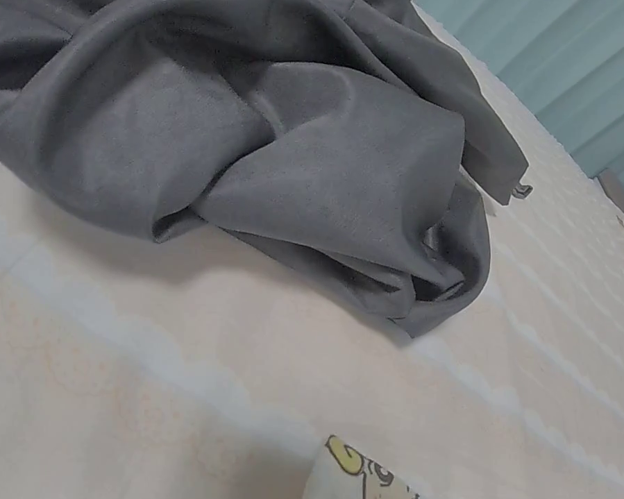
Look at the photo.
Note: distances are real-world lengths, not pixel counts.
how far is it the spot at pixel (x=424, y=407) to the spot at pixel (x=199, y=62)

0.170 m.

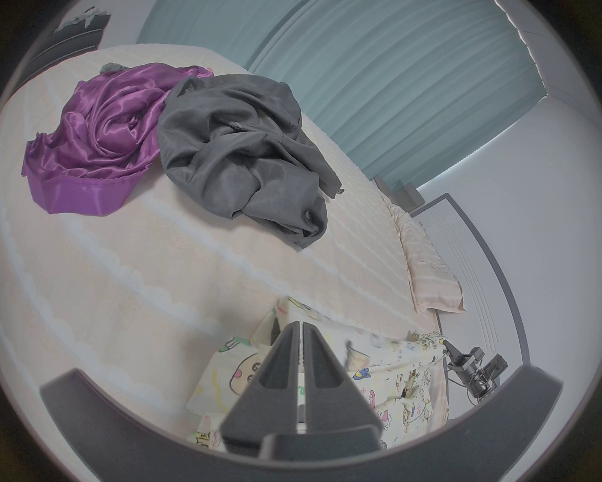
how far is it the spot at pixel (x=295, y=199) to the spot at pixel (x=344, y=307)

0.190 m.

